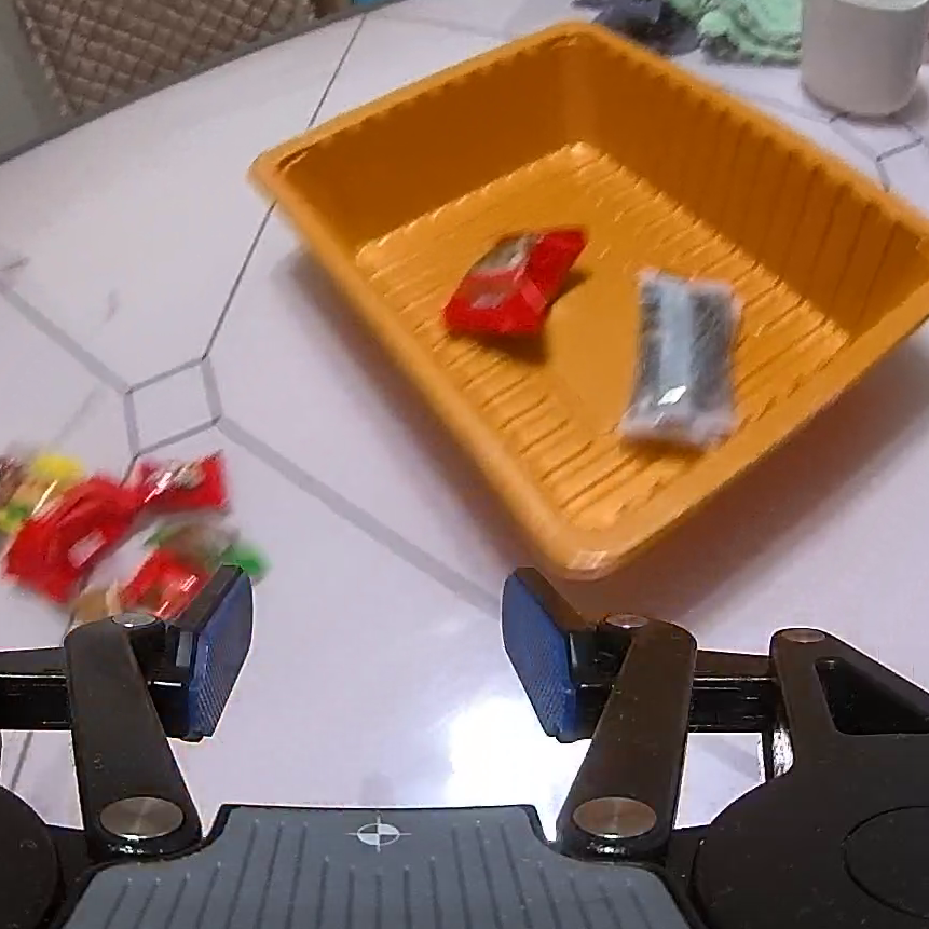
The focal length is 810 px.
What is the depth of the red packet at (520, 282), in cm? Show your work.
True size ≈ 3.8 cm
Opposite edges: (478, 261), (553, 299)
Apparent size = √((553 - 478)² + (299 - 261)²) = 84 px
Depth = focal length × true size / apparent size = 810 × 3.8 / 84 = 36.6 cm
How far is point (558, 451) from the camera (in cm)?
32.4
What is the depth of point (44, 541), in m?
0.32
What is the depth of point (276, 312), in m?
0.42
